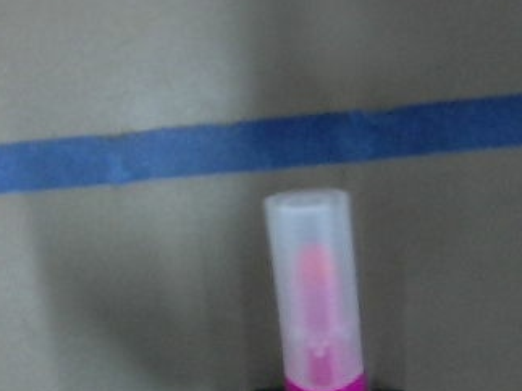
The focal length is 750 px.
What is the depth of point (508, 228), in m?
0.15
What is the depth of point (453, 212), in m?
0.15
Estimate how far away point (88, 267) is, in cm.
15.3
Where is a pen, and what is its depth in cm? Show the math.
Location: (309, 222)
Opposite edges: (287, 376), (362, 369)
Size in pixels = √((362 - 287)² + (376 - 369)²) = 75 px
Physical size ≈ 1.5 cm
Distance = focal length · physical size / size in pixels = 750 · 1.5 / 75 = 15.0 cm
